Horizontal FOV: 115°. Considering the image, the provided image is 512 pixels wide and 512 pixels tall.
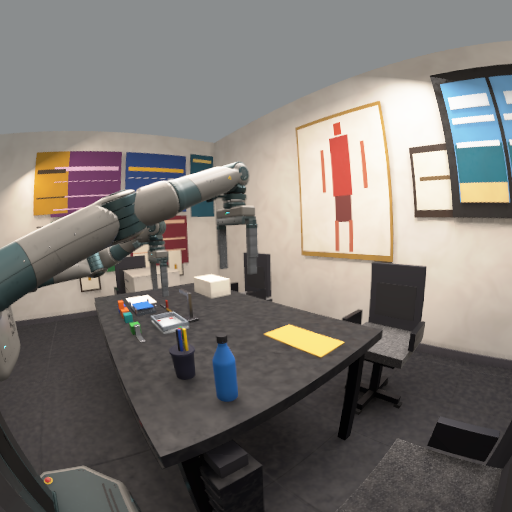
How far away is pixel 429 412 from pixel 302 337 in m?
1.22

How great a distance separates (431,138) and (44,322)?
5629mm

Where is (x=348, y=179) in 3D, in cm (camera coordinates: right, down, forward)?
(103.8, -85.8, 263.5)

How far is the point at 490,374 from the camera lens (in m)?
1.37

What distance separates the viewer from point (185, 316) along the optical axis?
4.923 ft

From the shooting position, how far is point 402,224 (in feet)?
7.34

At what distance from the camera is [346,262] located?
2814mm

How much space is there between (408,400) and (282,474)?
42.85 inches

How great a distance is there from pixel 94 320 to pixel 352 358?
381.1cm

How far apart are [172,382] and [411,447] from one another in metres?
0.88

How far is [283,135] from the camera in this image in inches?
132.21

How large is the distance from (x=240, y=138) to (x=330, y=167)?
2.04m

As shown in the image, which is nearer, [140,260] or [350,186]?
[350,186]

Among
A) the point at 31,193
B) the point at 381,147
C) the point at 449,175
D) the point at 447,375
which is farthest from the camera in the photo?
the point at 31,193

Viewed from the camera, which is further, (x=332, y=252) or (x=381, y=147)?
(x=332, y=252)

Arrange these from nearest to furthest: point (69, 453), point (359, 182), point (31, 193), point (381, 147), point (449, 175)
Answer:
point (69, 453), point (449, 175), point (381, 147), point (359, 182), point (31, 193)

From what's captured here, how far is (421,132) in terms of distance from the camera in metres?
1.91

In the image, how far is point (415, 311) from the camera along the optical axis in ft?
4.91

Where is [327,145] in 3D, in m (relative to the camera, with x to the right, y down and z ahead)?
(0.863, -1.333, 2.786)

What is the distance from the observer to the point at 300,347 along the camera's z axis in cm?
102.9

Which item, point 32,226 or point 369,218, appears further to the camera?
point 32,226

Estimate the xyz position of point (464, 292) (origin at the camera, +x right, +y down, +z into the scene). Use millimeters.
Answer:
(1920, 336, 1771)

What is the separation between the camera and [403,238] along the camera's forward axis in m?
2.25
